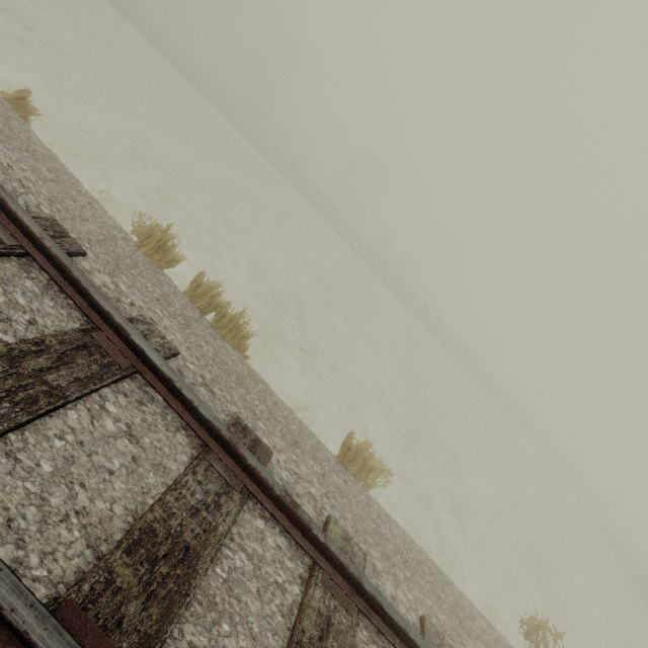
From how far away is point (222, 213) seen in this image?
1179cm

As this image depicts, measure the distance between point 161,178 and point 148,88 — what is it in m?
10.5

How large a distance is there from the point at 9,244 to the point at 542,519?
63.9ft

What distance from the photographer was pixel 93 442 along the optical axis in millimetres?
2221

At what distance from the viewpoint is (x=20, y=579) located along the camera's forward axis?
142 cm

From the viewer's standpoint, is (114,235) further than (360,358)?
No

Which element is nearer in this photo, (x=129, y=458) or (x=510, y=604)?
(x=129, y=458)

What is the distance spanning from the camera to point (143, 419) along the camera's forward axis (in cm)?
259

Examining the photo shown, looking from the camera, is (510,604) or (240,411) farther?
(510,604)

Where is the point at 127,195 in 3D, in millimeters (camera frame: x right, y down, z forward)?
(-4616, -3002, 7594)

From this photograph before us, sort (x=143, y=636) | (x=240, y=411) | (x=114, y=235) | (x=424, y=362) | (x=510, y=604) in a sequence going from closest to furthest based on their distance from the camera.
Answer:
(x=143, y=636) < (x=240, y=411) < (x=114, y=235) < (x=510, y=604) < (x=424, y=362)

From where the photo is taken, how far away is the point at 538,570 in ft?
33.7

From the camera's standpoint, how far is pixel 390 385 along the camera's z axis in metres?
12.4

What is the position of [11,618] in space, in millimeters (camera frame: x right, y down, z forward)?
(-1278, 1203, 1325)

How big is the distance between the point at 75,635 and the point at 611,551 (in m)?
29.8

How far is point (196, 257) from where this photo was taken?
8.03m

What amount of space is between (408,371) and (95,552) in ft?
49.2

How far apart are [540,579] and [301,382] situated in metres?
9.87

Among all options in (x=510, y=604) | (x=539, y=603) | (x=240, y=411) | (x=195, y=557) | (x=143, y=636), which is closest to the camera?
(x=143, y=636)

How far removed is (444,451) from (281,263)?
936 cm

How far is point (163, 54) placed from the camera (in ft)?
86.5

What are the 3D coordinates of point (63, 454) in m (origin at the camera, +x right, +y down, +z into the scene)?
(-1.65, 0.82, 2.05)
